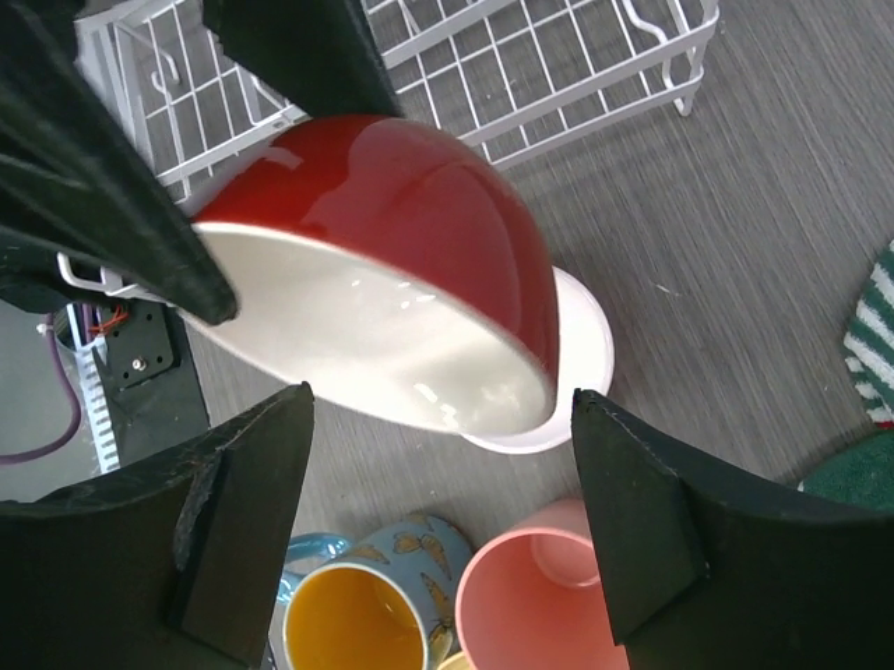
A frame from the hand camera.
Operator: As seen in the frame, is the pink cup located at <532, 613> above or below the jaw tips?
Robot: Below
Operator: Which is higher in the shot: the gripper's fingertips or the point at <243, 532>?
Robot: The gripper's fingertips
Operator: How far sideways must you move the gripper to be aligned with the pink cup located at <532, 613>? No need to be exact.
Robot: 5 cm to the right
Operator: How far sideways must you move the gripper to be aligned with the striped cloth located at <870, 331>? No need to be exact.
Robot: 24 cm to the right
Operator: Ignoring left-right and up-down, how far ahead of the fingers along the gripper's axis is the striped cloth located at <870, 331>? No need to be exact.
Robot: Around 11 cm
